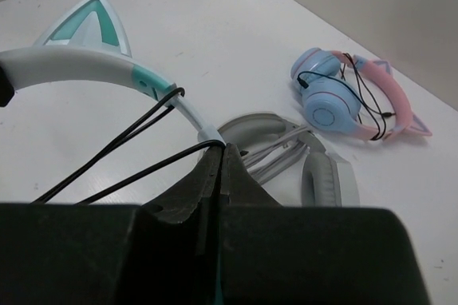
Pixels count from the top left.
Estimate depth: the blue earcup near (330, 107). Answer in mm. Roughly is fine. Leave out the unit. 451
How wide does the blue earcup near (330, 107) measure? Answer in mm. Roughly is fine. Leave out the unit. 84
